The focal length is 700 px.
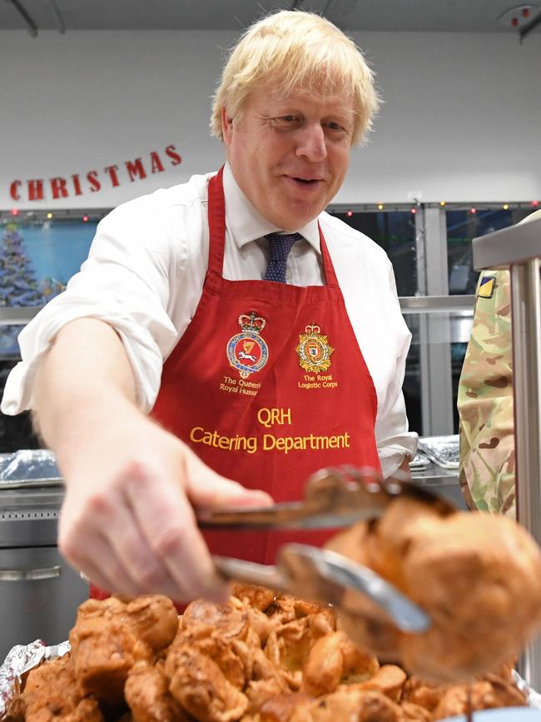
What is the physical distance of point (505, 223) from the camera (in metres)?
4.78

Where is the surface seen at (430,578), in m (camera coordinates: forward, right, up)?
(0.49, 0.11, -0.15)

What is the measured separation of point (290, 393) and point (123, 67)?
352cm

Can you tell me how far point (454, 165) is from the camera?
4.68 meters

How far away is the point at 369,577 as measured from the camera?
42 centimetres

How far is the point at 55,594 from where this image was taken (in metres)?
2.66

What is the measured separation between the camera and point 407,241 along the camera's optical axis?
4707mm

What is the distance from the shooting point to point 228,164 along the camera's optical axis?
1.76 metres

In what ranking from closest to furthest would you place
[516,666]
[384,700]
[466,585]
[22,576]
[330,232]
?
1. [466,585]
2. [384,700]
3. [516,666]
4. [330,232]
5. [22,576]

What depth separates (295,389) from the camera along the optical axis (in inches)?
64.5

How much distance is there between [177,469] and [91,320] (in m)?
0.51

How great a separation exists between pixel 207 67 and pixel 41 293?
1793 mm

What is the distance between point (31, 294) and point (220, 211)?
10.1 feet

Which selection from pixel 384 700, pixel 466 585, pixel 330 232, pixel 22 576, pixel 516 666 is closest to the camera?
pixel 466 585

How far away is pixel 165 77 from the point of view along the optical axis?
4.46 m

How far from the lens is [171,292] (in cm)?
158

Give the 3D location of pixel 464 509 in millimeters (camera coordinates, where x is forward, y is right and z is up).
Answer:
(2896, 803, -612)

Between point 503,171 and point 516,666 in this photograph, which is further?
point 503,171

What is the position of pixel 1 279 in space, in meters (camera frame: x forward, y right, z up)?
(4.42, -1.70, 0.51)

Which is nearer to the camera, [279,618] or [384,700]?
[384,700]

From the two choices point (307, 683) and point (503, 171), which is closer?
point (307, 683)

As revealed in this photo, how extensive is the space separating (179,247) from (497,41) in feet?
13.2

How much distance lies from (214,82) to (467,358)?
340 centimetres
